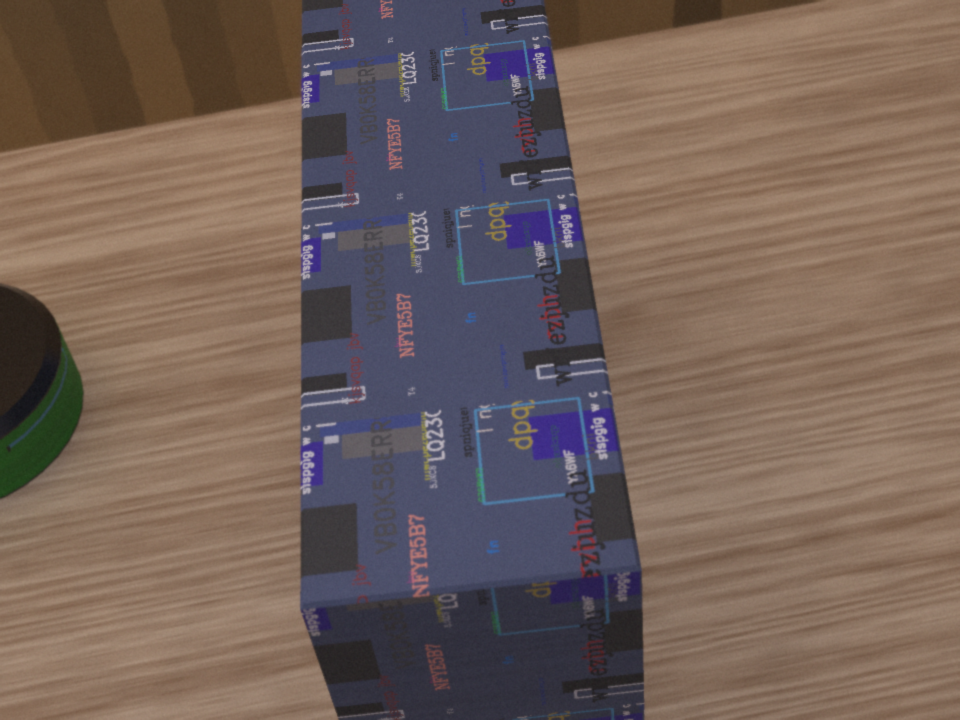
**How much more distant than point (528, 478) is point (393, 6)?**
Around 9.1 cm, I think.

**How far away from the viewer does point (406, 592) sit?**
The depth is 24.8 cm.

**Check if point (521, 466) is closer to camera than point (22, 486).**
Yes.

**Which of point (609, 421) or point (744, 642) is the shorter distance from the camera?**
Point (609, 421) is nearer.

**Straight-line distance, point (393, 6) to point (744, 642)?**
My estimate is 22.6 cm.

